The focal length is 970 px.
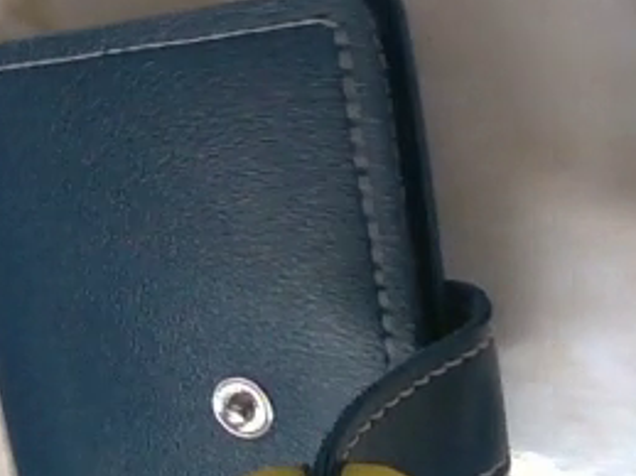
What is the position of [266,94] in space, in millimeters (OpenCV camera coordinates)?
(-6, -17, 114)

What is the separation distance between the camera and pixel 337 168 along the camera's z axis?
0.113 m

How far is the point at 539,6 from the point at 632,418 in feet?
0.198

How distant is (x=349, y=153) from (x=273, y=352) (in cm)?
2.9

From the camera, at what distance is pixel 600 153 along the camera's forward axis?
13.2 cm

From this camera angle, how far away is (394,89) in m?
0.112

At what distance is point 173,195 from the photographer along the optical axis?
123 millimetres

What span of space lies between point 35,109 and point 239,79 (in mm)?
31

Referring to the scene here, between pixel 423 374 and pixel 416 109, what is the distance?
0.032 m

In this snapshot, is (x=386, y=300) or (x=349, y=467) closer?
(x=349, y=467)

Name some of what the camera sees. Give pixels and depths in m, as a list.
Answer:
- card holder (170, 271): 0.127 m

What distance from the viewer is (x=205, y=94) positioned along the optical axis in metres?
0.117

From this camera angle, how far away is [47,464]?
147 millimetres

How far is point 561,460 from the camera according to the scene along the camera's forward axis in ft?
0.478

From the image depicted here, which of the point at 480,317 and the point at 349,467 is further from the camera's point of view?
the point at 480,317

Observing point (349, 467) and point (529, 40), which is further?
point (529, 40)

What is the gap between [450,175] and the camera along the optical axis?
13.9 cm

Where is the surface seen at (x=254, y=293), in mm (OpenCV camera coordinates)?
(-8, 7, 123)
